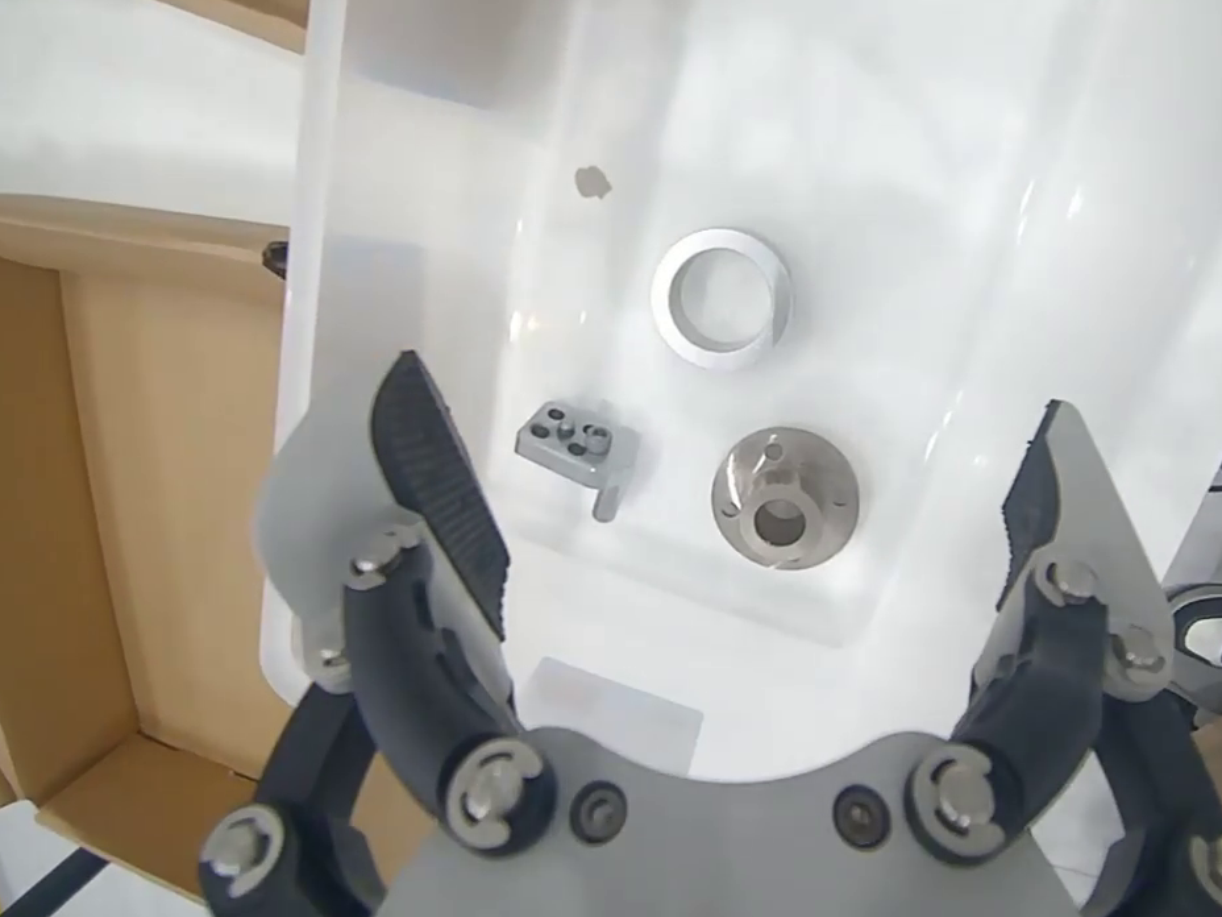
Measured across, the flanged hub comes to 5.6 cm.
The small drilled block is at a depth of 23.6 cm.
The distance between the lens and the flanged hub is 22.7 cm.
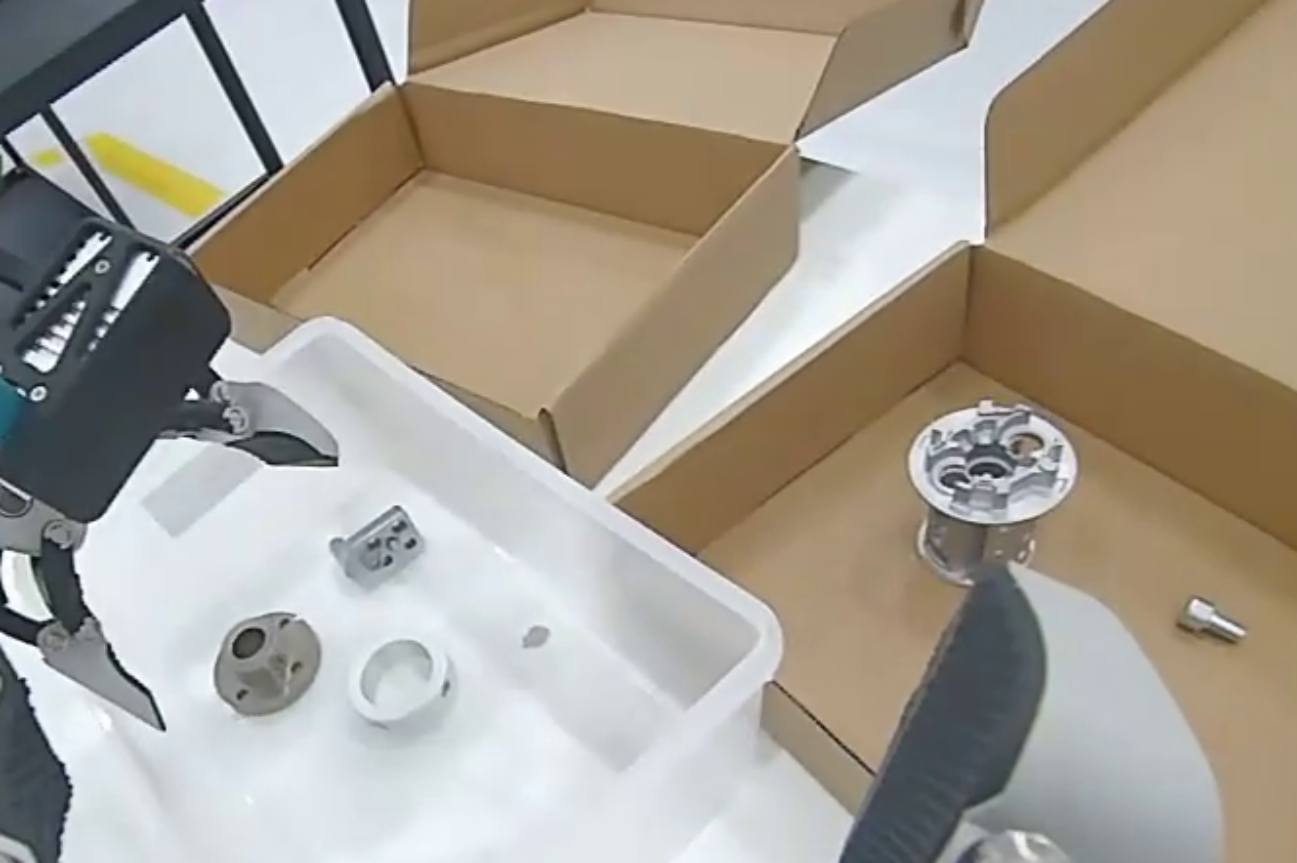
The flanged hub is at a depth of 44.9 cm.
The distance between the lens and the small drilled block is 47.4 cm.
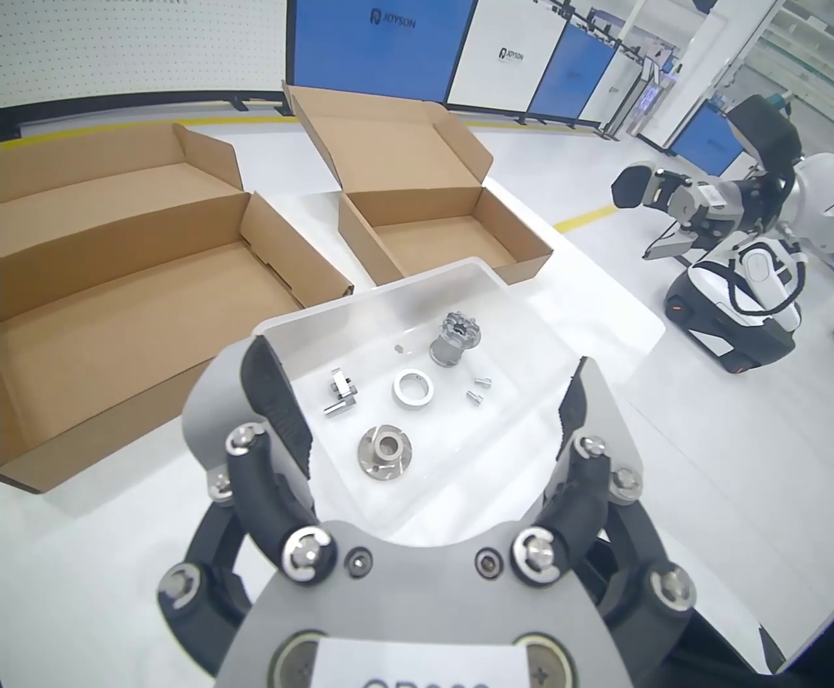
The slotted cylinder is at a depth of 38.9 cm.
The distance between the lens and the small bracket is 34.0 cm.
